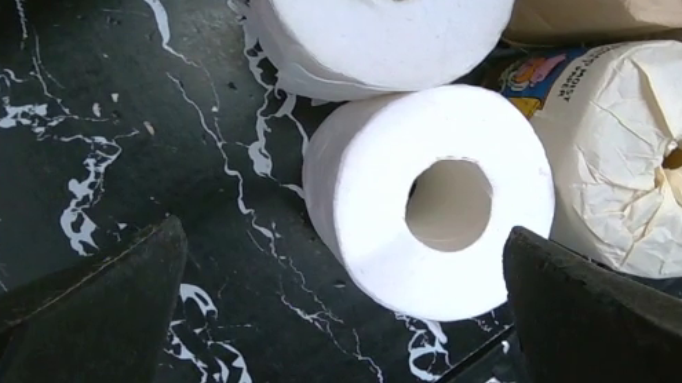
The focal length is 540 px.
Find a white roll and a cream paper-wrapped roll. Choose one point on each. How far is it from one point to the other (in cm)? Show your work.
White roll: pixel (422, 251), depth ≈ 23.3 cm
Cream paper-wrapped roll: pixel (667, 150), depth ≈ 23.4 cm
Difference in the image plane ≈ 11.6 cm
Depth difference = 23.4 - 23.3 = 0.1 cm
Total distance = √(difference in the image plane² + depth difference²) = √(11.6² + 0.1²) = 11.6 cm
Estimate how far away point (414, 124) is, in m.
0.227
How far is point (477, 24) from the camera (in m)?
0.228
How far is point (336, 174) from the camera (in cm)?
22.5
